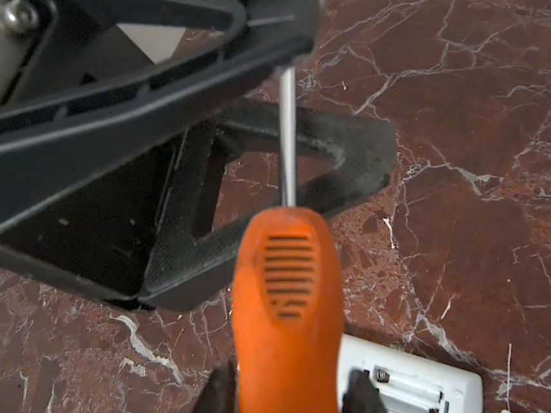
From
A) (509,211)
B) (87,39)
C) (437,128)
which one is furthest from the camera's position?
(437,128)

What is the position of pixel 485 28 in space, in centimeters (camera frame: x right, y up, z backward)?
(20.8, 16.5, -40.9)

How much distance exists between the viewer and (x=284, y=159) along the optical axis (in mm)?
110

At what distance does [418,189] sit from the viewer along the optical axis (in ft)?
1.256

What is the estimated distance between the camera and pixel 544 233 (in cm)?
32.4

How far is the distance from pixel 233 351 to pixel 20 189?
1.145 feet

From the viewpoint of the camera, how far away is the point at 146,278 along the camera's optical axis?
0.436 ft

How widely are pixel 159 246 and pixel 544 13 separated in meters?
0.419

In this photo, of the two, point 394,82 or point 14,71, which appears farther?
point 394,82

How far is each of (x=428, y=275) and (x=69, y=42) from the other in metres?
0.316

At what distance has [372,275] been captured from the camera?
37.5 centimetres

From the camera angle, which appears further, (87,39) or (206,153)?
(206,153)

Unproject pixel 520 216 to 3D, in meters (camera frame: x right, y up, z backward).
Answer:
(0.187, -0.005, -0.336)

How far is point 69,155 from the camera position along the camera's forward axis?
79 millimetres

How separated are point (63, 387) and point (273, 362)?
0.492m

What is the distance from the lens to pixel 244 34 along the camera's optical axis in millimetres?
75

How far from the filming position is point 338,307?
0.081 metres
